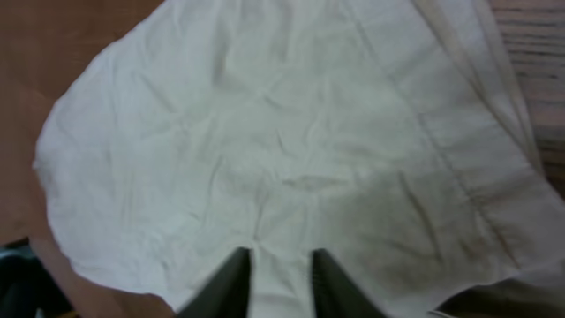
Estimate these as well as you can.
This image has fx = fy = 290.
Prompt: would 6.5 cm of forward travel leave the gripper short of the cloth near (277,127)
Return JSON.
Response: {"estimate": true}

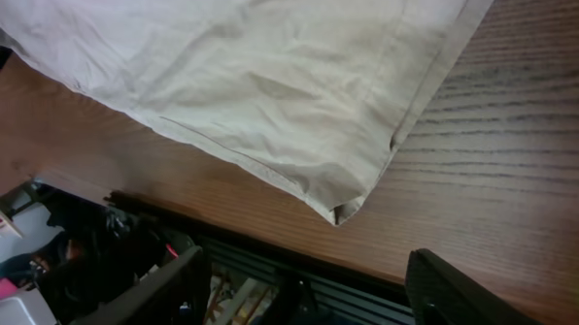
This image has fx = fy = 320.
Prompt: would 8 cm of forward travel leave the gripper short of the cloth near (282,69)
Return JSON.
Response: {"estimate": true}

